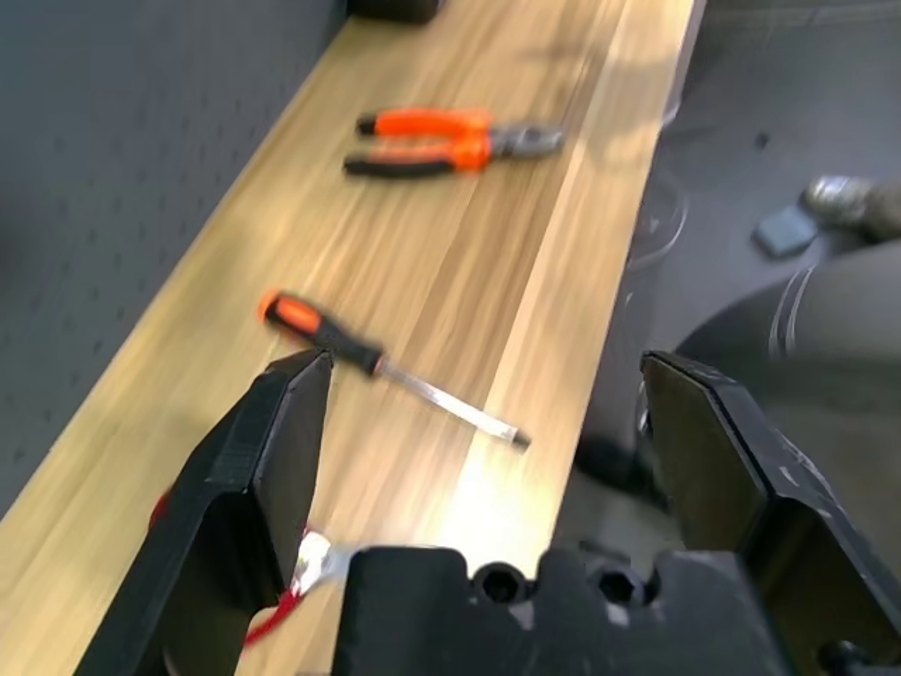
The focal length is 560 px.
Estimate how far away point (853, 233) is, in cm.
101.9
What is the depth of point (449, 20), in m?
0.48
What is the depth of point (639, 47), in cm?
43.9
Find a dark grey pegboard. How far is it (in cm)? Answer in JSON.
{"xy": [138, 106], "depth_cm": 32.2}
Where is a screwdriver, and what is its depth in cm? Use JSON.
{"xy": [286, 310], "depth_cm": 33.0}
